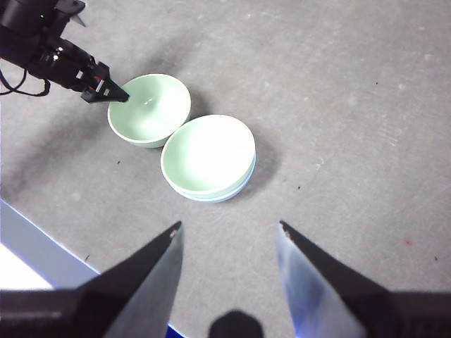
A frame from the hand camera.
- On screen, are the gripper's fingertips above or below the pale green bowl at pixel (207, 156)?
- Below
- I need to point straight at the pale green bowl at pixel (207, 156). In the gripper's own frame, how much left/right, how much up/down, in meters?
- Left by 0.038 m and down by 0.098 m
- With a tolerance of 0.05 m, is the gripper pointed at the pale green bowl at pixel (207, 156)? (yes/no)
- No
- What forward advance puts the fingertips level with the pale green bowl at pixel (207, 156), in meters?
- 0.375 m
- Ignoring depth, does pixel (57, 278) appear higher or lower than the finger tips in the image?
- Lower
